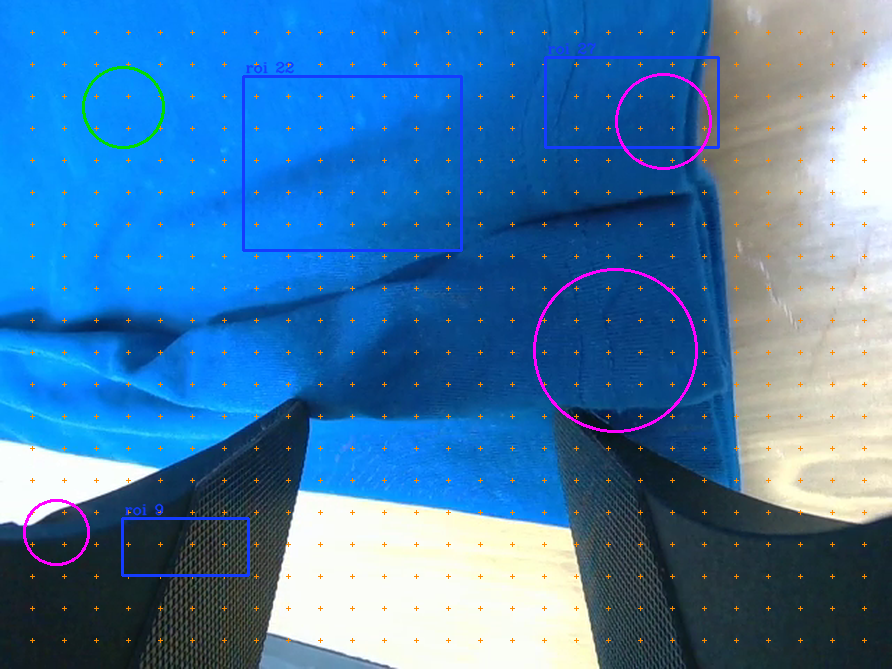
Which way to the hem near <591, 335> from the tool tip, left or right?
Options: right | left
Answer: right
